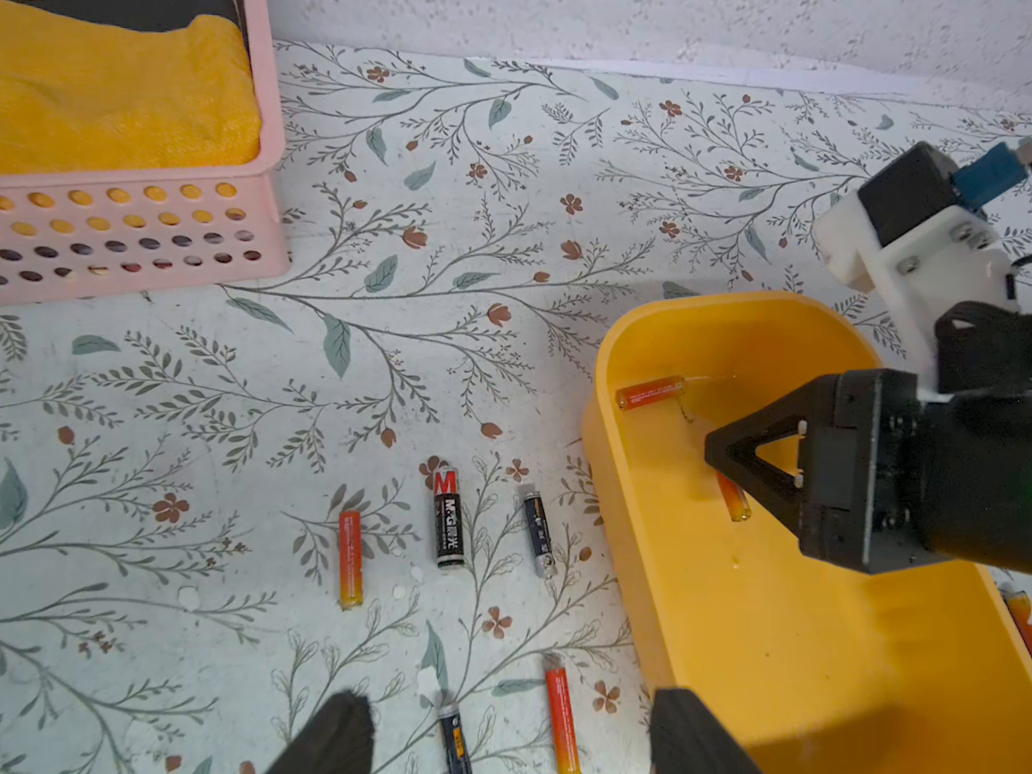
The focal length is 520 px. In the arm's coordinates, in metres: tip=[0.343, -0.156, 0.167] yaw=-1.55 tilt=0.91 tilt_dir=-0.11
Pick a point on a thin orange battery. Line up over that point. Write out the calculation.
Thin orange battery: at (640, 395)
Where the gripper would land: (465, 695)
Offset right in the image ≈ 0.093 m
Offset up in the image ≈ 0.148 m
Image right, in the arm's axes = (cos(yaw), sin(yaw)) = (cos(-1.55), sin(-1.55)) = (0.021, -1.000)
Image up, in the arm's axes = (-sin(yaw), cos(yaw)) = (1.000, 0.021)
Move = offset right · image right + offset up · image up = 0.093 · (0.021, -1.000) + 0.148 · (1.000, 0.021) = (0.150, -0.090) m
New position = tip + move = (0.343, -0.156) + (0.150, -0.090) = (0.493, -0.246) m
Distance to move = √(0.150² + (-0.090)²) = 0.175 m
Lined up to begin with (within 0.02 m)? 0.175 ≥ 0.02, so no
